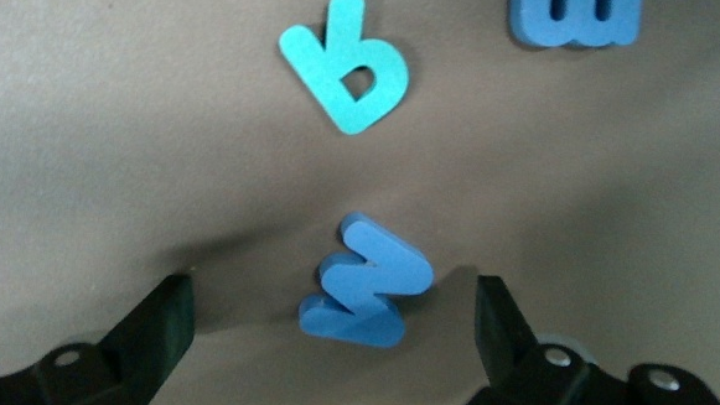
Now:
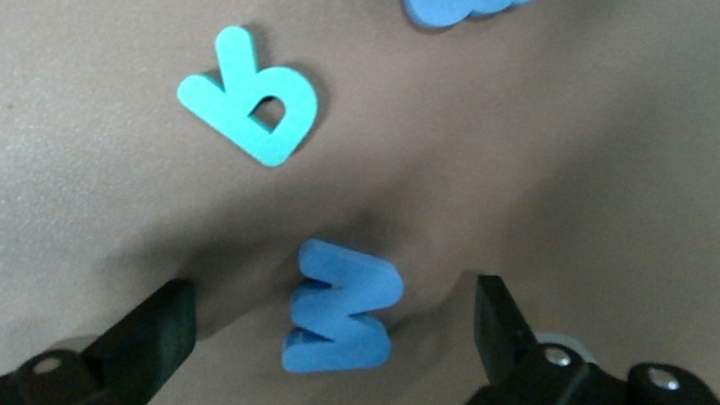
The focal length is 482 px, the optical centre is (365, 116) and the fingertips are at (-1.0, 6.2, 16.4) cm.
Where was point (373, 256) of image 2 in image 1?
[409, 244]
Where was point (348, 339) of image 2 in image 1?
[368, 315]
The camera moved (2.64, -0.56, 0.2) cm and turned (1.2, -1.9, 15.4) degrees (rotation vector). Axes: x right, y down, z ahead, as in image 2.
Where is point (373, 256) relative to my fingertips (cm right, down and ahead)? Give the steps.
Same point in image 1: (409, 244)
Lens distortion: small
With the camera's turn undone = (409, 244) rotated by (-1.2, 1.9, -15.4) degrees = (459, 237)
Parallax in x = 459 − 373 = 86 px
Pixels from centre = 459 − 365 = 94 px
Depth = (focal length × move right − pixels from centre × move ahead) ÷ parallax = (482 × 2.64 − 94 × 0.2) ÷ 86 = (1272.48 − 18.8) ÷ 86 = 1253.68 ÷ 86 = 14.6 cm
Right of the camera = (x − centre x) × depth ÷ focal length = (373 − 365) × 14.6 ÷ 482 = 0.2 cm
Down from the camera = (y − centre y) × depth ÷ focal length = (256 − 116) × 14.6 ÷ 482 = 4.2 cm
Offset = (right, down, depth) − fingertips = (0.2, 4.2, 14.6) − (-1.0, 6.2, 16.4) = (1.2, -2.0, -1.8) cm
Between the fingers? no
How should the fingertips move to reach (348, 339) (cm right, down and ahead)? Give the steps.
Same point in image 1: (368, 315)
Lens distortion: small
With the camera's turn undone = (368, 315) rotated by (-1.2, 1.9, -15.4) degrees = (439, 317)
Parallax in x = 439 − 348 = 91 px
Pixels from centre = 439 − 365 = 74 px
Depth = (focal length × move right − pixels from centre × move ahead) ÷ parallax = (482 × 2.64 − 74 × 0.2) ÷ 91 = (1272.48 − 14.8) ÷ 91 = 1257.68 ÷ 91 = 13.8 cm
Right of the camera = (x − centre x) × depth ÷ focal length = (348 − 365) × 13.8 ÷ 482 = -0.5 cm
Down from the camera = (y − centre y) × depth ÷ focal length = (339 − 116) × 13.8 ÷ 482 = 6.4 cm
Offset = (right, down, depth) − fingertips = (-0.5, 6.4, 13.8) − (-1.0, 6.2, 16.4) = (0.5, 0.2, -2.6) cm
Between the fingers? maybe
